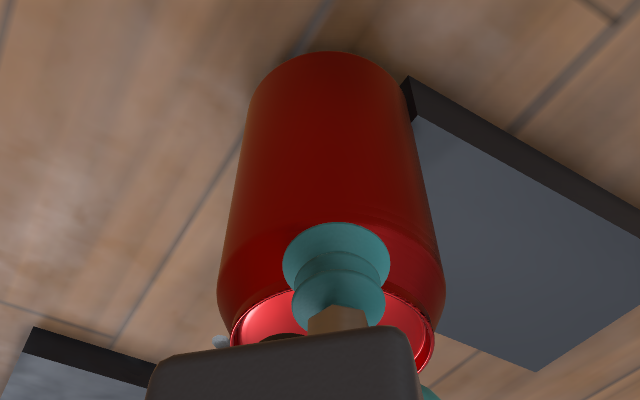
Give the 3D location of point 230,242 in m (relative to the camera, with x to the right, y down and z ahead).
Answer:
(-0.025, 0.012, 0.159)

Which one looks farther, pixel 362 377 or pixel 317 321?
pixel 317 321

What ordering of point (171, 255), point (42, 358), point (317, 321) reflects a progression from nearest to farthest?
point (317, 321)
point (171, 255)
point (42, 358)

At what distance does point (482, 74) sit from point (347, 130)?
87 millimetres

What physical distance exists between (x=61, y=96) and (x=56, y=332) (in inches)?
6.73

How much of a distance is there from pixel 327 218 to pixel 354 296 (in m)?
0.03

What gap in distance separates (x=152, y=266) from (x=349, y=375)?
264 mm

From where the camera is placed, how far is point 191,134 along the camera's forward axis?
9.90 inches

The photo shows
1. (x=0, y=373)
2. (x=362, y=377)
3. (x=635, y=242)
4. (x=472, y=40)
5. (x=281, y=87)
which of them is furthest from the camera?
(x=0, y=373)

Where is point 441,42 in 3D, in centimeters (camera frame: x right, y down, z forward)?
(4.7, -6.1, 22.3)

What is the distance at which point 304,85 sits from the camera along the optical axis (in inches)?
7.70

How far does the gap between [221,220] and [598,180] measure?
0.595ft

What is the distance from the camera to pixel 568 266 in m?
0.26

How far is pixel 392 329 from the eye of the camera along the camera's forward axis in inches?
2.55

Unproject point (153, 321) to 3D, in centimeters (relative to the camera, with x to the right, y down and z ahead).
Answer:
(-9.8, 7.2, 33.9)

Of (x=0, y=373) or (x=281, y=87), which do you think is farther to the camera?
(x=0, y=373)

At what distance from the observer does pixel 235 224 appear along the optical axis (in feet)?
0.53

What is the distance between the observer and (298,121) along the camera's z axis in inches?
7.06

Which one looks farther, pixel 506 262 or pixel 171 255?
pixel 171 255

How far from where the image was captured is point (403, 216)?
0.15 m

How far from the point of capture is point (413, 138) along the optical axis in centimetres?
20.2

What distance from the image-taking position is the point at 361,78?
201 mm

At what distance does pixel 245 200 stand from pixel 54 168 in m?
0.14
